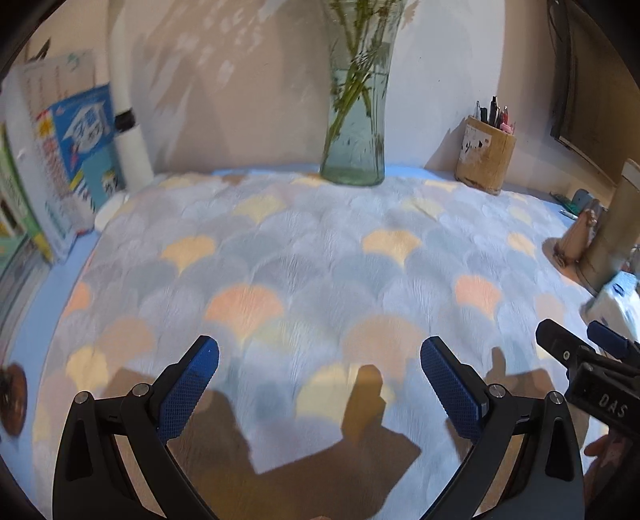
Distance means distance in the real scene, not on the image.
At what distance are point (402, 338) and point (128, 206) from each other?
1.086 ft

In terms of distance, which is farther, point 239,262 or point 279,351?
point 239,262

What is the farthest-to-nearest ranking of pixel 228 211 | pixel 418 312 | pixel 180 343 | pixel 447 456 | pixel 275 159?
1. pixel 275 159
2. pixel 228 211
3. pixel 418 312
4. pixel 180 343
5. pixel 447 456

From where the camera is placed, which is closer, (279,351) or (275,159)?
(279,351)

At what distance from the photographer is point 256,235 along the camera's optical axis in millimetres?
227

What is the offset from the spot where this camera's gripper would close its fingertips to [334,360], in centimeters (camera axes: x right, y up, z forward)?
(1.1, -2.3, 1.2)

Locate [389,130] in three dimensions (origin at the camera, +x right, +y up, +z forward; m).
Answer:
(0.120, 0.225, 0.347)

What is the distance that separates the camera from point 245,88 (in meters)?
0.281

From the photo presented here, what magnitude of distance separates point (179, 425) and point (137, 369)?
97 mm

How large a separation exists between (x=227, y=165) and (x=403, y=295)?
34.3 cm

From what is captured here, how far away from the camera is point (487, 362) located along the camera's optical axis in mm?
135

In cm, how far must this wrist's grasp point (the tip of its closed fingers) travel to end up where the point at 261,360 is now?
4.2

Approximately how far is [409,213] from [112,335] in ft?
1.032

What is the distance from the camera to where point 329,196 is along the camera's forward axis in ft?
0.925

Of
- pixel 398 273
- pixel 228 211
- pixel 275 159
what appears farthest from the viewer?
pixel 275 159

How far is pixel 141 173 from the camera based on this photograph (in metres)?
0.284

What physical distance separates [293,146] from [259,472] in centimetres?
40.0

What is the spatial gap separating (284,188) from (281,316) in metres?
0.184

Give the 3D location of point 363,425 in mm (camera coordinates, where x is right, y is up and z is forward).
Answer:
(25, -87, 113)

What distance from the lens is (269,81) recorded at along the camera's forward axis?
0.279m

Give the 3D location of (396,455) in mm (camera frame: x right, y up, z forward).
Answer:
(43, -102, 99)

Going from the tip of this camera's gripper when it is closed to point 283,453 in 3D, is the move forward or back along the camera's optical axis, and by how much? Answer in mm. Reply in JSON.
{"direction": "back", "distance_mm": 30}

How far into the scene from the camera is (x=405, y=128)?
1.132 feet

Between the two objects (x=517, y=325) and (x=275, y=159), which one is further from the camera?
(x=275, y=159)

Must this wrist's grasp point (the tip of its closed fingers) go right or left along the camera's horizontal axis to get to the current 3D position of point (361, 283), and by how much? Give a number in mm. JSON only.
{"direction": "right", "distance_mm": 34}

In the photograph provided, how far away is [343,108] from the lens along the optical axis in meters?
0.265

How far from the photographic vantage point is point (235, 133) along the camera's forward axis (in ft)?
1.081
